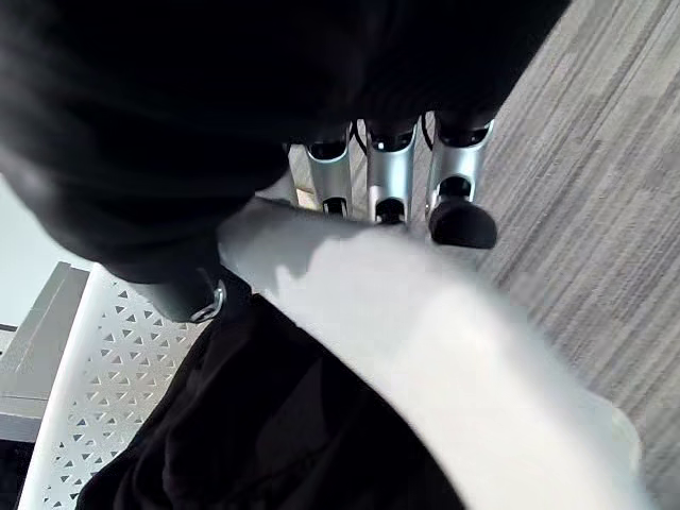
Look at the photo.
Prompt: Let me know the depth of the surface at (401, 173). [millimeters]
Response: About 142 millimeters from the camera.

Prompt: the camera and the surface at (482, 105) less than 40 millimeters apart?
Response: No

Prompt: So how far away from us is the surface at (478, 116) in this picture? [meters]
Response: Approximately 0.097 meters.

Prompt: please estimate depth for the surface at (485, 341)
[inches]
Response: I'd say 2.5 inches.

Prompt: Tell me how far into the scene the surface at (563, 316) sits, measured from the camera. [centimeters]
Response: About 55.9 centimeters from the camera.

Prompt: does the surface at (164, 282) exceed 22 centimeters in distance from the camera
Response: No

